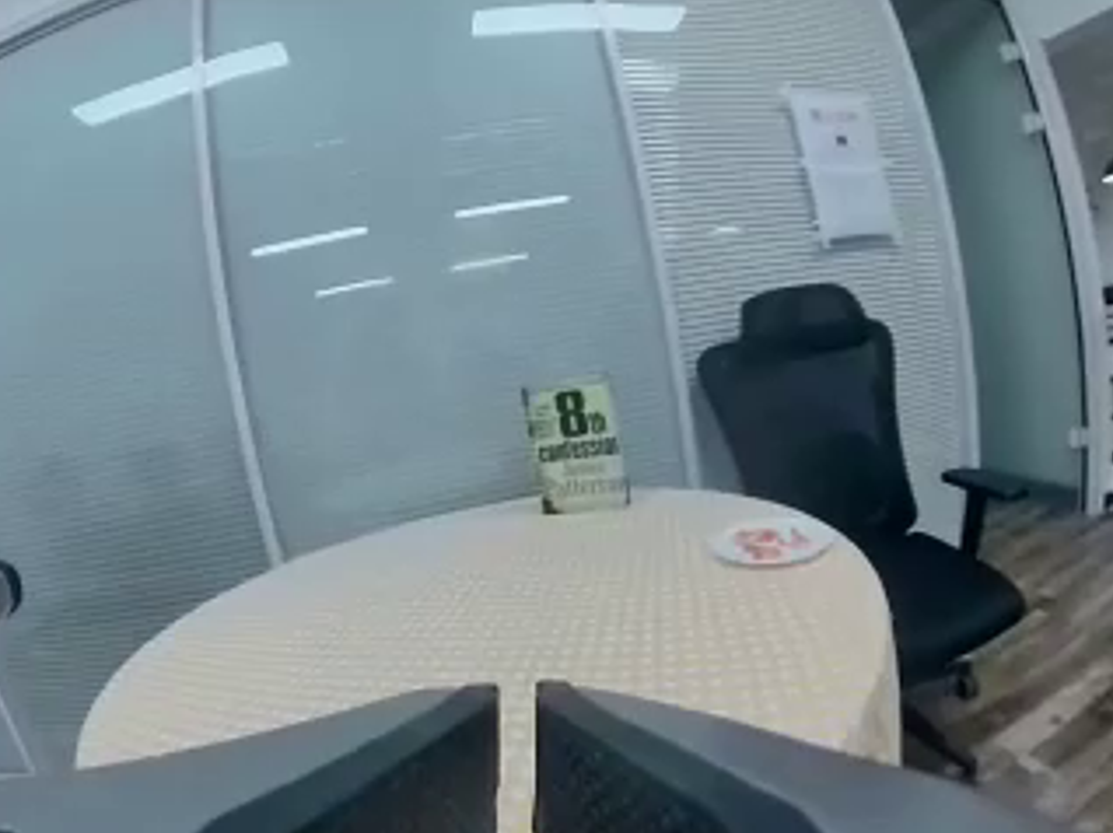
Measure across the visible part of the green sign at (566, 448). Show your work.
Actual size ≈ 15.9 cm
Opposite edges: (534, 454), (617, 439)
Apparent size = √((617 - 534)² + (454 - 439)²) = 84 px
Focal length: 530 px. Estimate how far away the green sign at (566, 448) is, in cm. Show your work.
Distance = focal length × actual size / apparent size = 530 × 15.9 / 84 = 100.3 cm
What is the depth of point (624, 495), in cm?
95.7
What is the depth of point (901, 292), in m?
1.42
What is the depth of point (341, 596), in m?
0.78
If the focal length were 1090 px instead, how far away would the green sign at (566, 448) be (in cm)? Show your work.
Distance = focal length × actual size / apparent size = 1090 × 15.9 / 84 = 206.3 cm
